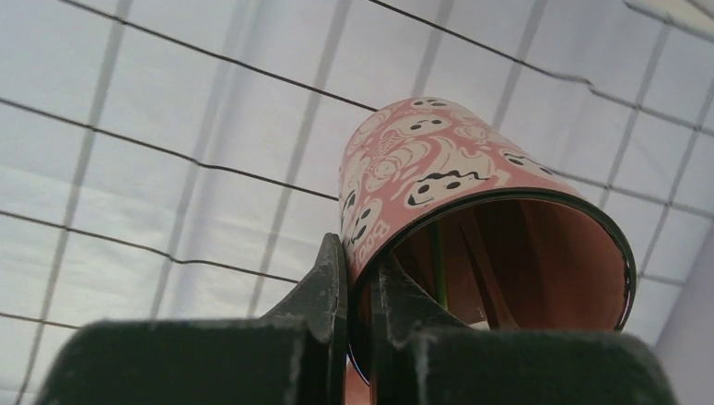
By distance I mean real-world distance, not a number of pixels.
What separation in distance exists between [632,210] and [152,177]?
1.531ft

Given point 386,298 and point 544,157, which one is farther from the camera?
point 544,157

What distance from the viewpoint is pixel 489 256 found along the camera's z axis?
16.8cm

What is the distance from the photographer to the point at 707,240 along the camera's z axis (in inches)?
17.72

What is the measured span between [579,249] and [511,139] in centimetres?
25.9

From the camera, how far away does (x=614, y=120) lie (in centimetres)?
38.4

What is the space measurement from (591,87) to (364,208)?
0.352 m

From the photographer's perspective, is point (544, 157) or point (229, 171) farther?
point (544, 157)

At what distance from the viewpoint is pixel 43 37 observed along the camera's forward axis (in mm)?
285

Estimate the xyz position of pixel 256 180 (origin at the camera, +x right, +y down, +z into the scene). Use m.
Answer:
(-0.084, -0.019, 0.335)

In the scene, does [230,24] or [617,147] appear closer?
[230,24]

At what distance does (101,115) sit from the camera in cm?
30.3

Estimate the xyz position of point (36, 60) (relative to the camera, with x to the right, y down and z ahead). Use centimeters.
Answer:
(-23.2, -10.3, 28.7)

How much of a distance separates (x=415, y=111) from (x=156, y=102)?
0.234 metres

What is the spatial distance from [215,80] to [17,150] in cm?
15.4

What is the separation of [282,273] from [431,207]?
278mm

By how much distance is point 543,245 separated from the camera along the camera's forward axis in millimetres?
147

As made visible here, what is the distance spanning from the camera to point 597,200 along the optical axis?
40.1 cm

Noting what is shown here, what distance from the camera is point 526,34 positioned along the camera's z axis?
0.347 m

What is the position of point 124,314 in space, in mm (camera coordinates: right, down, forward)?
(-197, 95, 340)

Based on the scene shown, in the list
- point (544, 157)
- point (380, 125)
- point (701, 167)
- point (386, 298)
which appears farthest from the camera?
point (701, 167)

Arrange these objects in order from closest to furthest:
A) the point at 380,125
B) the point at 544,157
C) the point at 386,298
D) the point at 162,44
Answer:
the point at 386,298 < the point at 380,125 < the point at 162,44 < the point at 544,157

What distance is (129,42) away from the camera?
0.295m
